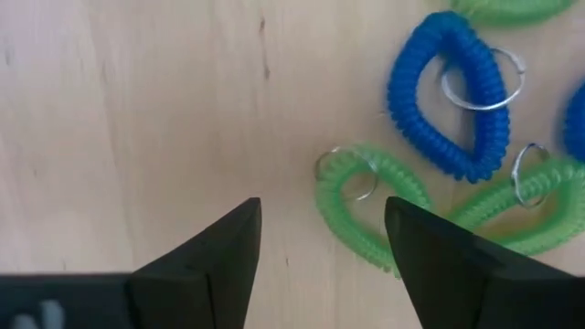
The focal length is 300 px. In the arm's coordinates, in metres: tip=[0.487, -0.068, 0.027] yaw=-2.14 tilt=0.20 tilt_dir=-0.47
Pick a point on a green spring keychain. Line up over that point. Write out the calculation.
Green spring keychain: pixel (370, 209)
Spot straight below the gripper: (316, 201)
Offset right in the picture ≈ 0.023 m
Offset up in the picture ≈ -0.004 m
Picture right, in the arm's axes = (cos(yaw), sin(yaw)) = (cos(-2.14), sin(-2.14)) = (-0.539, -0.842)
Picture up, in the arm's axes = (-sin(yaw), cos(yaw)) = (0.842, -0.539)
Move = offset right · picture right + offset up · picture up = 0.023 · (-0.539, -0.842) + (-0.004) · (0.842, -0.539) = (-0.016, -0.017) m
Goal = tip + move = (0.487, -0.068) + (-0.016, -0.017) = (0.471, -0.085) m
Distance to move = √((-0.016)² + (-0.017)²) = 0.023 m
Already lined up (within 0.02 m)? 0.023 ≥ 0.02, so no
